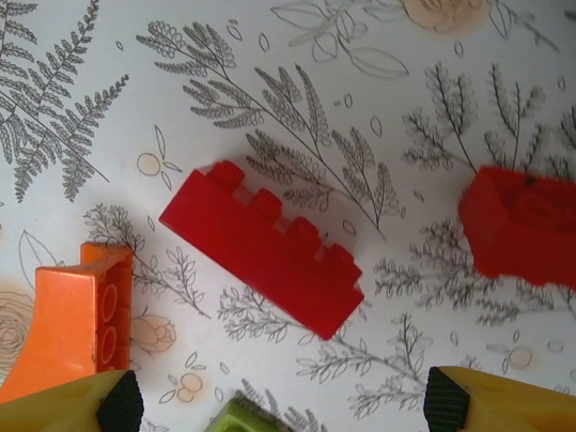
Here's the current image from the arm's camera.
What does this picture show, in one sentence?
It shows red, orange and green plastic toy bricks lying on a pale, leaf-patterned surface, with the tips of my gripper at the lower corners.
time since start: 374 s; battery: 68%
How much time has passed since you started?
374 s
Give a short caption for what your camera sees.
Toy bricks on a botanical-print surface
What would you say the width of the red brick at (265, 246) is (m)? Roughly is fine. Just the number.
0.02
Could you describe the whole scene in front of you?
Several plastic toy bricks are scattered on a pale surface printed with dark line drawings of ferns, leaves and flowers. A red studded brick lies in the middle, with another red piece at the right, an orange piece at the left and part of a green one at the bottom. My two yellow and black gripper fingers show in the lower corners.
